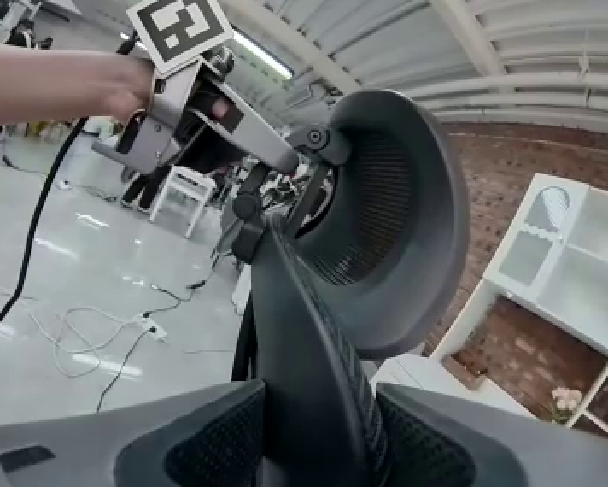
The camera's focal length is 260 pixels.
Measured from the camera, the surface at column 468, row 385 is 100.6 cm away.
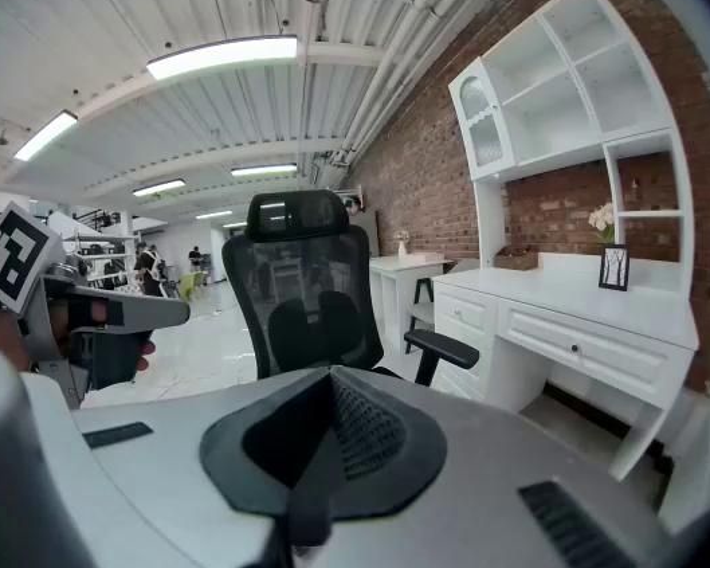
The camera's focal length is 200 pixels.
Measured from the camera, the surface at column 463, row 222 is 151.9 cm away.
